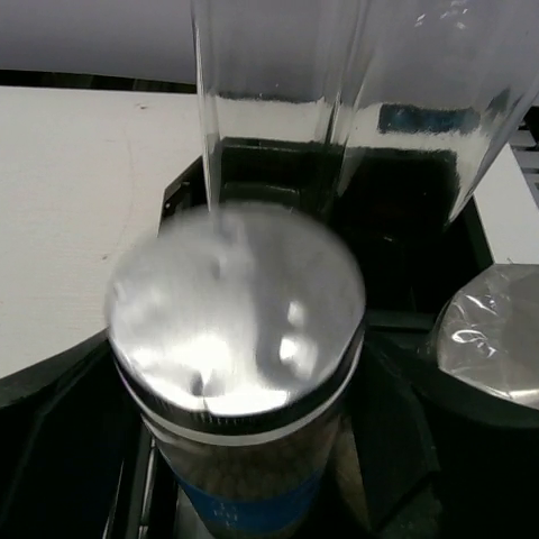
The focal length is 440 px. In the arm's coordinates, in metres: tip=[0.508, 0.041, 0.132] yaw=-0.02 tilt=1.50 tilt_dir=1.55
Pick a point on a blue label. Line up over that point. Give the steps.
Blue label: pixel (270, 515)
Where the gripper would land: (243, 325)
Gap right in the image ≈ 0.010 m
Gap up in the image ≈ -0.054 m
Image right, in the arm's axes = (cos(yaw), sin(yaw)) = (cos(-0.02), sin(-0.02)) = (1.000, -0.020)
Image up, in the arm's axes = (-sin(yaw), cos(yaw)) = (0.020, 1.000)
Move = gap right × image right + gap up × image up = 0.010 × (1.000, -0.020) + (-0.054) × (0.020, 1.000) = (0.009, -0.054) m
Target = tip + move = (0.508, 0.041) + (0.009, -0.054) = (0.517, -0.013) m
Distance to move = √(0.009² + (-0.054)²) = 0.055 m
Lined up already (within 0.02 m)? 0.055 ≥ 0.02, so no
